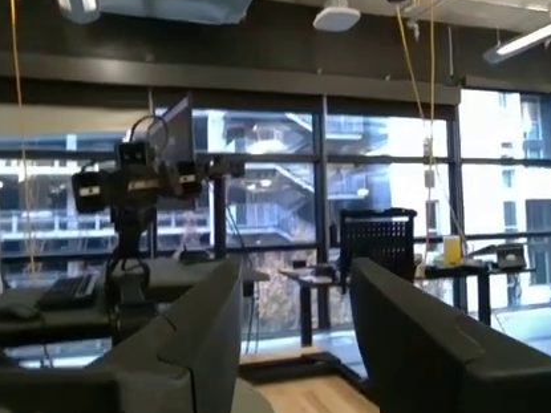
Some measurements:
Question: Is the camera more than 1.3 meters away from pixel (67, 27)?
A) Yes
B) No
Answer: A

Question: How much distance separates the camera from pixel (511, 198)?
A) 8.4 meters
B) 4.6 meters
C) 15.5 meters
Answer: B

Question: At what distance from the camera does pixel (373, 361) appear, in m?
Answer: 0.1 meters

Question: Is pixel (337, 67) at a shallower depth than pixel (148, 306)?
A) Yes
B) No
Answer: B

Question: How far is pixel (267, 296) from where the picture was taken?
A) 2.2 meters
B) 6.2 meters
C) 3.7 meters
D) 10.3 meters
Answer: C

